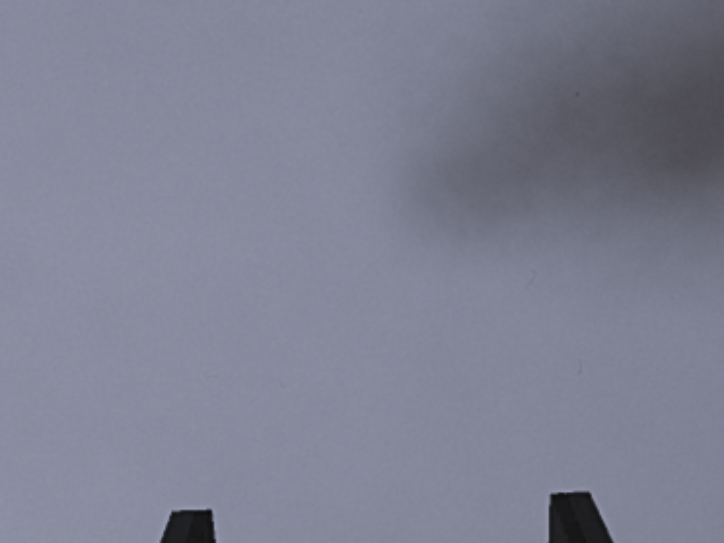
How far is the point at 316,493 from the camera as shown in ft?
0.732

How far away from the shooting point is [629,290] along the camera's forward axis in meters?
0.203

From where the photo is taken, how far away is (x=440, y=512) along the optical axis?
0.225 metres

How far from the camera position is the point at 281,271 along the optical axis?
202 mm

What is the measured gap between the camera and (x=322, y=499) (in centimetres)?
22.4

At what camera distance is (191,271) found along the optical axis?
0.663 ft

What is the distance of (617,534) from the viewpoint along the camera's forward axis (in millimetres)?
227

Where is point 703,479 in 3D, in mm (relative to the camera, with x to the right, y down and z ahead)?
(94, 57, 221)

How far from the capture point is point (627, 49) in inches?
7.23

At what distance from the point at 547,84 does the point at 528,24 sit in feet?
0.048

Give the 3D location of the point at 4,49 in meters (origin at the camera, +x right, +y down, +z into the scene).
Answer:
(-0.081, -0.051, 0.185)

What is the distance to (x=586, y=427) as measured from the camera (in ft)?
0.709

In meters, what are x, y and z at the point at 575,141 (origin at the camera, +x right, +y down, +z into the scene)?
(0.051, -0.031, 0.191)
